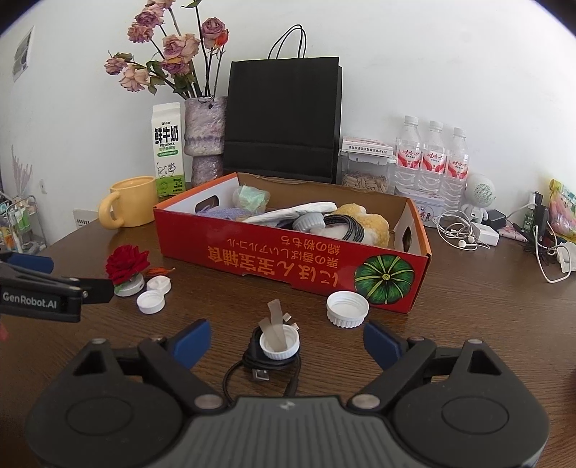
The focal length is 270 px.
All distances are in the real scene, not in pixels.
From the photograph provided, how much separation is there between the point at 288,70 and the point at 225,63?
236mm

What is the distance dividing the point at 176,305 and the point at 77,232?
359 mm

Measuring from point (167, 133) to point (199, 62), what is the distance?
0.863 feet

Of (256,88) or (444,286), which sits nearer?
(444,286)

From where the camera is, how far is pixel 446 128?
0.50 meters

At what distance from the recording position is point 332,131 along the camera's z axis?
19.33 inches

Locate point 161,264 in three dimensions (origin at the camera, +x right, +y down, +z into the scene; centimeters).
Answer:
(-17.0, 0.6, 32.9)

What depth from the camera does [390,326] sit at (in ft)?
0.81

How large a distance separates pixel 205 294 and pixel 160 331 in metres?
0.07

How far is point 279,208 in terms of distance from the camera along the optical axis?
503mm

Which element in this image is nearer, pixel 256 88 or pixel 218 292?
pixel 218 292

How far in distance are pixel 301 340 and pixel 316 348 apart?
0.02 m

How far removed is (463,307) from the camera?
27.4 centimetres

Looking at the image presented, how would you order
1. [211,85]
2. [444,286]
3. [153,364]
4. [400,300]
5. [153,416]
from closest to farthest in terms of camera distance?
[153,416]
[153,364]
[400,300]
[444,286]
[211,85]

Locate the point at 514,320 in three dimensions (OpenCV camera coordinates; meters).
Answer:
(0.291, 0.079, 0.246)

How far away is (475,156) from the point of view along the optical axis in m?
0.51

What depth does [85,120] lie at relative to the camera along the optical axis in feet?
2.53

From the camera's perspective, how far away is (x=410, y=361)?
72 mm

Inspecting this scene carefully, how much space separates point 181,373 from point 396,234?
0.42 m

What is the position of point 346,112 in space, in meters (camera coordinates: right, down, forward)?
(0.139, -0.353, 0.563)

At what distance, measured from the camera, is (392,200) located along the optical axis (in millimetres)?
425

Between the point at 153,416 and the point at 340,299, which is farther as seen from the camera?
the point at 340,299

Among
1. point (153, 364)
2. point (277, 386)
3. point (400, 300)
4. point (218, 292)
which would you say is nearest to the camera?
point (153, 364)
